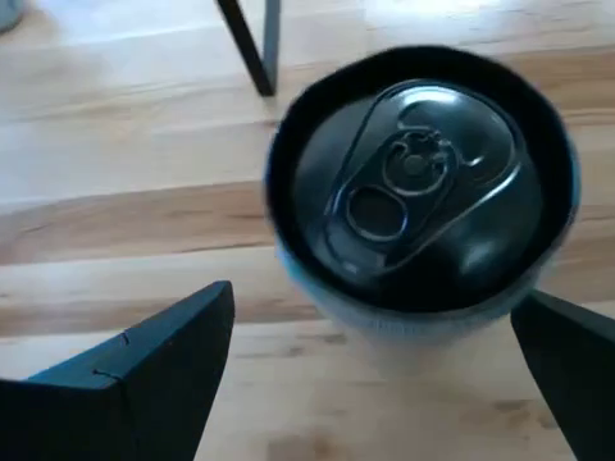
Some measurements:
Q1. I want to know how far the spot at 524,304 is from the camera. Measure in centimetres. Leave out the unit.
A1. 9.8

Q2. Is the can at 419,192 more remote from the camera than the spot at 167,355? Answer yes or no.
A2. Yes

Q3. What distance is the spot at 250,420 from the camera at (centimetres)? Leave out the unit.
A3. 21.2

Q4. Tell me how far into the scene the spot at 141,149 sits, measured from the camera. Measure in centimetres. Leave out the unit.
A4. 28.7

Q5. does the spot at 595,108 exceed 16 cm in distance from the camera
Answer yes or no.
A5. Yes

